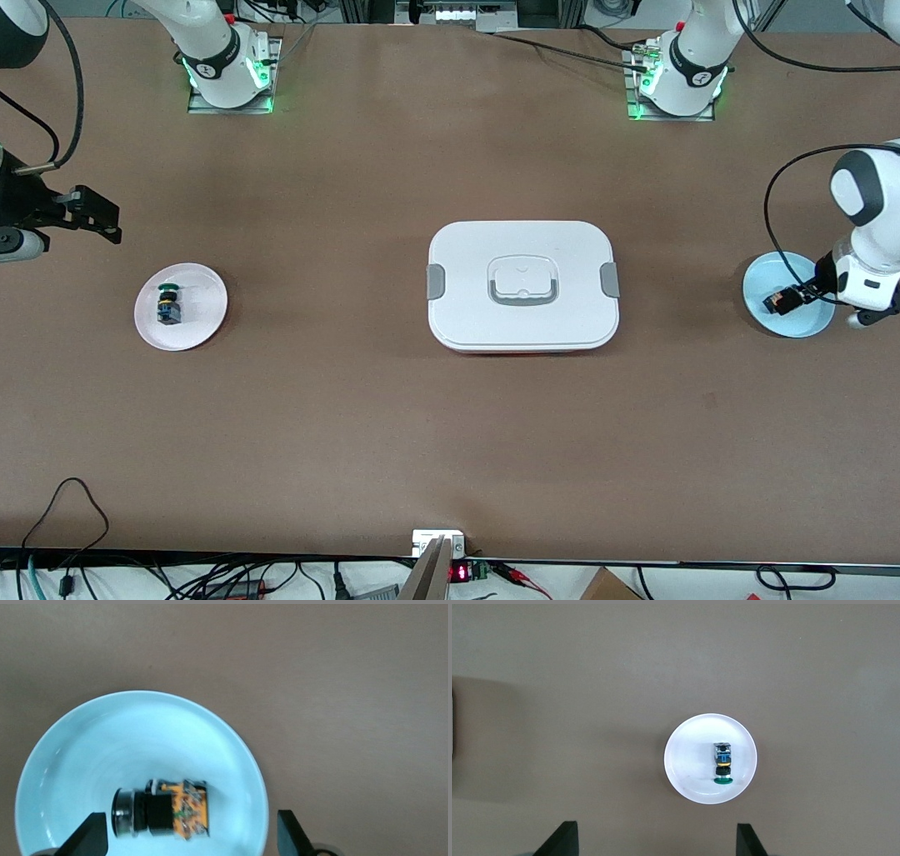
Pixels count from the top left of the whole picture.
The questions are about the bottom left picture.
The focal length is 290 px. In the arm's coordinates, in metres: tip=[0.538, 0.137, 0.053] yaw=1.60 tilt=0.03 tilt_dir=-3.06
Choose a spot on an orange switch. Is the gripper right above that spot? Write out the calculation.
Orange switch: pixel (163, 808)
Where the gripper would land: (198, 790)
Error right in the image ~ -0.024 m
Error up in the image ~ -0.010 m
Image right, in the arm's axes = (cos(yaw), sin(yaw)) = (cos(1.60), sin(1.60)) = (-0.029, 1.000)
Image up, in the arm's axes = (-sin(yaw), cos(yaw)) = (-1.000, -0.029)
Move = error right * image right + error up * image up = -0.024 * (-0.029, 1.000) + (-0.010) * (-1.000, -0.029) = (0.011, -0.024) m
New position = tip + move = (0.538, 0.137) + (0.011, -0.024) = (0.549, 0.113) m
Length of the move = sqrt(0.011**2 + (-0.024)**2) = 0.026 m
Lined up (within 0.02 m)? 0.026 >= 0.02, so no
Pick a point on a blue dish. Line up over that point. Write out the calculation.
Blue dish: pixel (53, 750)
Where the gripper would land: (198, 790)
Error right in the image ~ -0.112 m
Error up in the image ~ 0.028 m
Image right, in the arm's axes = (cos(yaw), sin(yaw)) = (cos(1.60), sin(1.60)) = (-0.029, 1.000)
Image up, in the arm's axes = (-sin(yaw), cos(yaw)) = (-1.000, -0.029)
Move = error right * image right + error up * image up = -0.112 * (-0.029, 1.000) + 0.028 * (-1.000, -0.029) = (-0.025, -0.113) m
New position = tip + move = (0.538, 0.137) + (-0.025, -0.113) = (0.513, 0.024) m
Length of the move = sqrt((-0.025)**2 + (-0.113)**2) = 0.116 m
Lined up before the move (within 0.02 m)? 0.116 >= 0.02, so no
